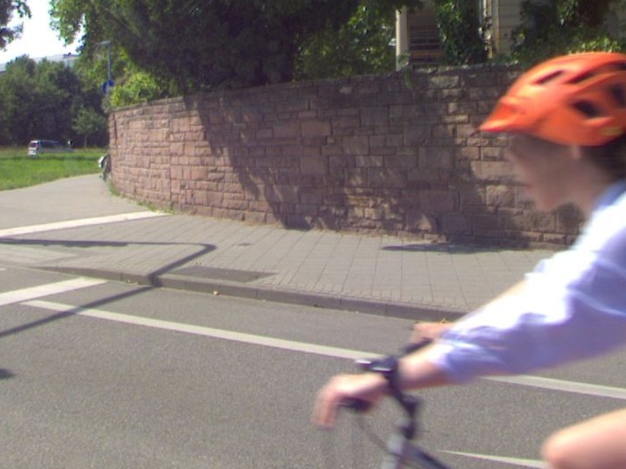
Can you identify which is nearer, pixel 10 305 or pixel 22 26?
pixel 10 305

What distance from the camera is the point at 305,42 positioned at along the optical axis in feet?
53.1

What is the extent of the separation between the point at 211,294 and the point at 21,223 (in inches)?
326

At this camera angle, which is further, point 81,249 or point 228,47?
point 228,47

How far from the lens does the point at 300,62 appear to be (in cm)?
1646

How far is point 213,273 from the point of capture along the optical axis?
33.2ft

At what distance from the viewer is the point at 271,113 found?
48.8 ft

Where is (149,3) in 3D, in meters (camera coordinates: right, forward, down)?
(-2.96, 15.15, -3.99)

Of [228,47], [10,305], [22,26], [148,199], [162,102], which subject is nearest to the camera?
[10,305]

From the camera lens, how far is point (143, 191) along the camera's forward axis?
2011cm

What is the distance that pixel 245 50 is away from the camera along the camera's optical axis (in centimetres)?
1500

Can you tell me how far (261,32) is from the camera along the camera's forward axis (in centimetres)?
1549

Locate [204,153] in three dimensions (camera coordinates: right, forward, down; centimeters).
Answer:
(-215, 1681, -151)

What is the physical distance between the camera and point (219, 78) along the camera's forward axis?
16.1 m

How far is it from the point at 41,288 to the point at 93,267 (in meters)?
1.19

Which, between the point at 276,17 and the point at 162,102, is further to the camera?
the point at 162,102

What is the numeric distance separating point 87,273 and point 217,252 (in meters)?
1.89

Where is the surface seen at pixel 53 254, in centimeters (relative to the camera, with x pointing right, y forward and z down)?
(-379, 1236, 30)

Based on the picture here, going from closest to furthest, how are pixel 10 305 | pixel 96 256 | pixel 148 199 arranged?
pixel 10 305
pixel 96 256
pixel 148 199

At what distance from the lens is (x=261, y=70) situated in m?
16.0

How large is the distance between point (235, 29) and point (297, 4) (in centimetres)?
164

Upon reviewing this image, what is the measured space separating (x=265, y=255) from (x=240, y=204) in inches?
171

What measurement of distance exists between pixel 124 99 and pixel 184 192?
18.9 feet
